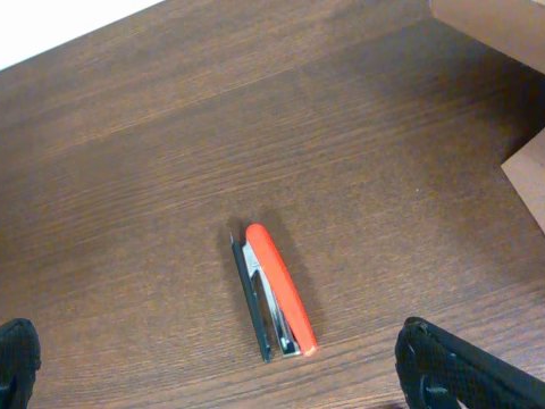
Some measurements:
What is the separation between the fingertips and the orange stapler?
approx. 19.0 cm
